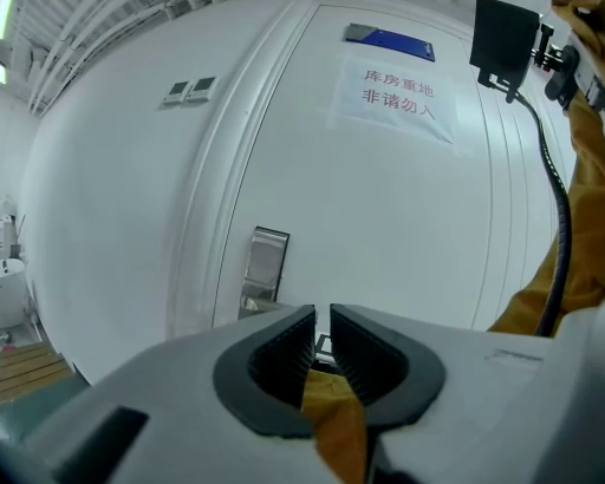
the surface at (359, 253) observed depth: 32.9 cm
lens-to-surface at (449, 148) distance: 29.5 cm
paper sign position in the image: (396, 99)
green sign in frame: false
